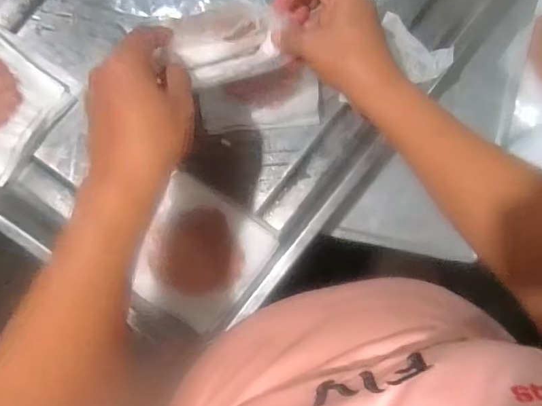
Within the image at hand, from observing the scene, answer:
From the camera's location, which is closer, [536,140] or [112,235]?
[112,235]

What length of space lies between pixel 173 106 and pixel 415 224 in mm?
270

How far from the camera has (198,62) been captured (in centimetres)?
40.6

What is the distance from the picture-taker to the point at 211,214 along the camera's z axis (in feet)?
1.586

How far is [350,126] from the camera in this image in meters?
0.493

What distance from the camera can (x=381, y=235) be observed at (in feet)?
1.618

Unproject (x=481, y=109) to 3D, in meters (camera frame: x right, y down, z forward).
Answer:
(0.228, -0.102, 0.491)

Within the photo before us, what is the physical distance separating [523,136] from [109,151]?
0.416 metres

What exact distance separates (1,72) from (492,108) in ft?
1.563

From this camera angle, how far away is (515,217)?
0.281 meters

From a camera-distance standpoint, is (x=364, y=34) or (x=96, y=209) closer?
(x=96, y=209)

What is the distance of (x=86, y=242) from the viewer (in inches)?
12.17

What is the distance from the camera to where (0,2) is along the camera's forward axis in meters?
0.516

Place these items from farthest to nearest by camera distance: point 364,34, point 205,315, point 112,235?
point 205,315 > point 364,34 > point 112,235

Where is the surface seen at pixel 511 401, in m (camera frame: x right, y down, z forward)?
(0.091, 0.076, 0.165)

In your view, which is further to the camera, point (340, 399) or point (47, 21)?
point (47, 21)

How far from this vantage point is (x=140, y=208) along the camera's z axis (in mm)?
332

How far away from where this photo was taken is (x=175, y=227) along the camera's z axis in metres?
0.476

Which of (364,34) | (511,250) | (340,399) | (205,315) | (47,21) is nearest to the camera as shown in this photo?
(340,399)

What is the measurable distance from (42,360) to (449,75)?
44.1cm

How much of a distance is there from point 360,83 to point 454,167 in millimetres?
91

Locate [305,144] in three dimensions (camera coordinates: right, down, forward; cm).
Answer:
(3.7, -6.0, 49.7)

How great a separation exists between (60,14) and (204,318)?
32.4 centimetres
